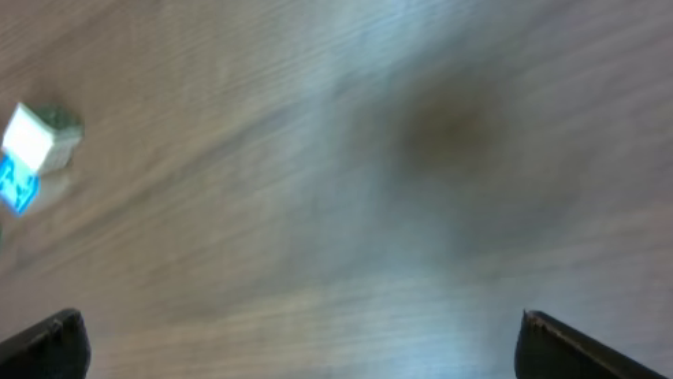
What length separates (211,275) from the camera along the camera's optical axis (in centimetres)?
29.8

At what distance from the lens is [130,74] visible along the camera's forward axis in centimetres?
26.7

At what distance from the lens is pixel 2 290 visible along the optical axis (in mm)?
339

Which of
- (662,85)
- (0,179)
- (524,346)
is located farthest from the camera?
(0,179)

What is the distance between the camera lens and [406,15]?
0.231 m

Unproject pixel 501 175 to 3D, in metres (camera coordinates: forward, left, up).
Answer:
(0.247, -0.088, 0.008)

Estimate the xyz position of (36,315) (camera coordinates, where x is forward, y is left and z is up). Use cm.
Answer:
(33.9, 24.2, -10.2)

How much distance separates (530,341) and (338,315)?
0.205 m

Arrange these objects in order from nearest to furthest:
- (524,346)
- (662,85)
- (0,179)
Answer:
(524,346) < (662,85) < (0,179)

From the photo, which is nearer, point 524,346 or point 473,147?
point 524,346

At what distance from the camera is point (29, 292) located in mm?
334

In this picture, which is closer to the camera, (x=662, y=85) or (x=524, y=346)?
(x=524, y=346)

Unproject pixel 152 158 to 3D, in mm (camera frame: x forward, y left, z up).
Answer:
(281, 121, 21)

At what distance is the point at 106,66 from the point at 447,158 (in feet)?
0.713

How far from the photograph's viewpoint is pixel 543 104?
0.764 feet

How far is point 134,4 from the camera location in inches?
9.99

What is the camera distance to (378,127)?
0.250 metres

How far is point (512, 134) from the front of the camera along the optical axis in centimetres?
24.0

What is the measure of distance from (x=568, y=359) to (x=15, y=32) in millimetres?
345

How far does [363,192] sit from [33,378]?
203 millimetres

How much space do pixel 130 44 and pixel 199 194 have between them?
10.3 cm

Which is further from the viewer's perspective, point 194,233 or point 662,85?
point 194,233

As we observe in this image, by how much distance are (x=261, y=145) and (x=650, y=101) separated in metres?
0.201
